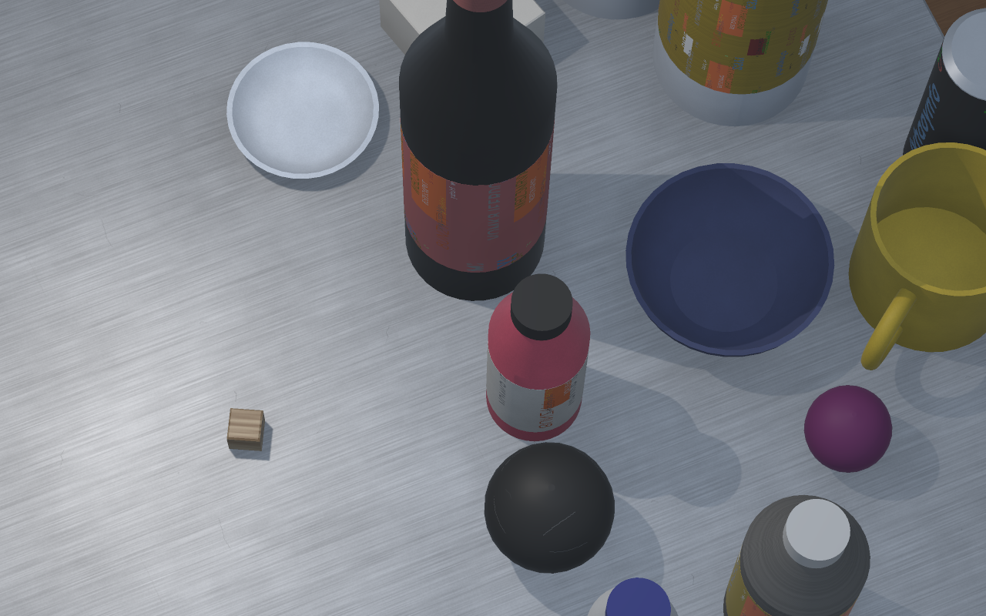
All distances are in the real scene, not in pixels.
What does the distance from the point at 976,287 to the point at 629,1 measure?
248mm

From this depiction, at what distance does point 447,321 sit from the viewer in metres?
1.41

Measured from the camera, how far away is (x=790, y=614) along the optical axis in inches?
49.24

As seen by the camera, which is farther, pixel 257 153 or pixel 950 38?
pixel 257 153

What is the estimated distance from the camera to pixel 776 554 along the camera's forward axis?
1241mm

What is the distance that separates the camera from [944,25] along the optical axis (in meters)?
2.43

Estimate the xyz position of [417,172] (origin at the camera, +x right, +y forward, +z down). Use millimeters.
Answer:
(-37, 1294, -67)

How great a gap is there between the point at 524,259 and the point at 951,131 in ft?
0.76

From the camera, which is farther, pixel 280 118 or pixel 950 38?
pixel 280 118

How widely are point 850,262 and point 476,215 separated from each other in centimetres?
23.3

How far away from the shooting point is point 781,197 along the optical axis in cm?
140.9

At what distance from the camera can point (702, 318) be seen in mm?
1408

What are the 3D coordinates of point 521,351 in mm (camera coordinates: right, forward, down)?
(14, 1289, 21)

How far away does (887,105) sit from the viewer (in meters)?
1.46

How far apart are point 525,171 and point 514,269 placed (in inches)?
4.69

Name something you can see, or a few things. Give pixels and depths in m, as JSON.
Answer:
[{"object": "cube", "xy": [246, 429], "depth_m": 1.367}, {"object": "ball", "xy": [848, 429], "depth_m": 1.344}]

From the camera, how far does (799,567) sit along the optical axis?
123.4 cm

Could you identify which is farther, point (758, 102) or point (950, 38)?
point (758, 102)
